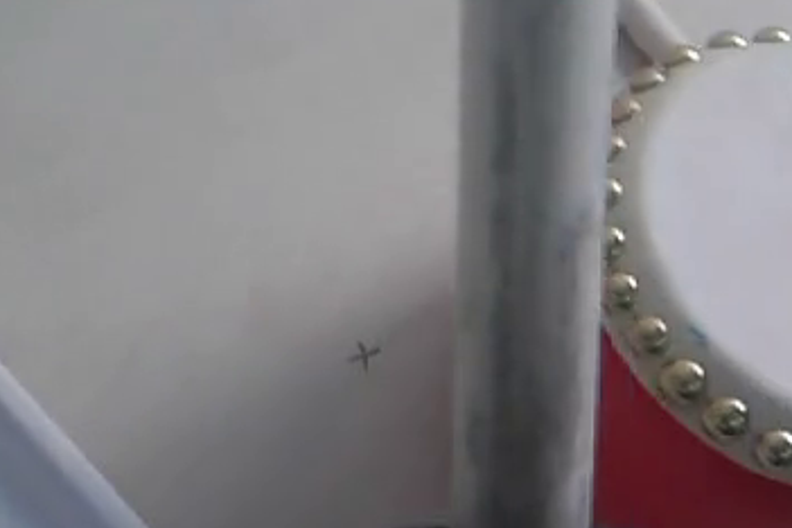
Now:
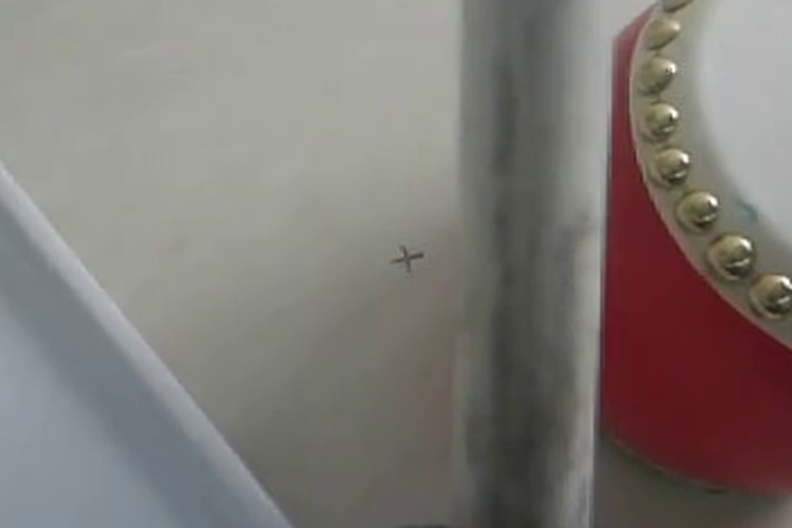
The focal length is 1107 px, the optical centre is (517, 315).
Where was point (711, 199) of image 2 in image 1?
[661, 324]
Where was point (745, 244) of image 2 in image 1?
[696, 369]
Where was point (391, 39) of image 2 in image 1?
[337, 124]
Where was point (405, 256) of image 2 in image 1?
[362, 353]
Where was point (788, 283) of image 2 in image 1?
[740, 405]
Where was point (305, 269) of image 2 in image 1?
[262, 375]
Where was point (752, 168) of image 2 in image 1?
[699, 289]
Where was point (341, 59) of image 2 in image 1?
[288, 150]
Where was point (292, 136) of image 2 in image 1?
[242, 236]
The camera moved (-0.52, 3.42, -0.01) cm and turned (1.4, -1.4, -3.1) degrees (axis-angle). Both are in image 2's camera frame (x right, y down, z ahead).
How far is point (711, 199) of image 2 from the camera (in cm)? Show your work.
In image 1: (661, 324)
Lens distortion: small
With the camera's turn undone = (661, 324) rotated by (-1.4, 1.4, 3.1) degrees = (687, 360)
Parallax in y = 360 - 199 = 161 px
Pixels from centre = 360 - 315 = 45 px
Depth = (focal length × move down - pixels from centre × move ahead) / parallax = (1107 × 3.42 - 45 × (-0.01)) / 161 = (3785.94 - (-0.45)) / 161 = 3786.39 / 161 = 23.5 cm
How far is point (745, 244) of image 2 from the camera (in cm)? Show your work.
In image 1: (696, 369)
Lens distortion: small
With the camera's turn undone = (696, 369) rotated by (-1.4, 1.4, 3.1) degrees = (720, 407)
Parallax in y = 407 - 244 = 163 px
Pixels from centre = 407 - 315 = 92 px
Depth = (focal length × move down - pixels from centre × move ahead) / parallax = (1107 × 3.42 - 92 × (-0.01)) / 163 = (3785.94 - (-0.92)) / 163 = 3786.86 / 163 = 23.2 cm
